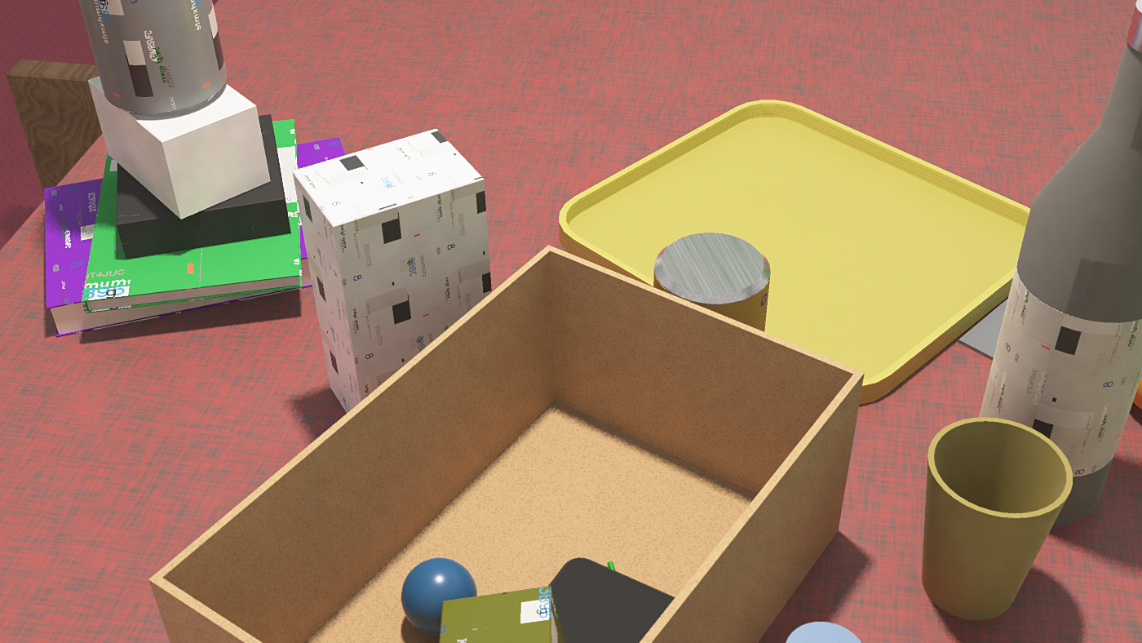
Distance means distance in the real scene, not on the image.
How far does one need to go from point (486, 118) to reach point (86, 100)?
39.74 inches

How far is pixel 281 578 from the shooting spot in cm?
65.6

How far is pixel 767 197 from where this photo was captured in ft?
3.309

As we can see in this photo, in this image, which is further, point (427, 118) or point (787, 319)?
point (427, 118)

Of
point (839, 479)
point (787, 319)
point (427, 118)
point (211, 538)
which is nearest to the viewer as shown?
point (211, 538)

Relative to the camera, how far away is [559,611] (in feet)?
2.273

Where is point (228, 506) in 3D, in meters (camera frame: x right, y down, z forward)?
(-0.201, 0.108, 0.774)

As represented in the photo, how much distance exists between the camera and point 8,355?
883 millimetres

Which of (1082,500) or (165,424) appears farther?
(165,424)

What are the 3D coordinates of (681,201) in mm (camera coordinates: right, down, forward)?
(84, -91, 1006)

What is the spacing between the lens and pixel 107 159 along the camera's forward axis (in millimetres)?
1004

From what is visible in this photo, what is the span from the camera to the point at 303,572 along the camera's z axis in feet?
2.197

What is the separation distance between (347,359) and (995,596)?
15.18 inches

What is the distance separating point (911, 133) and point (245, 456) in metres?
0.602

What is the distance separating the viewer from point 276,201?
2.970ft

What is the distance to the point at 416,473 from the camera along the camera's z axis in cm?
72.8

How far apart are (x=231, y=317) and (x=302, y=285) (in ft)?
0.180
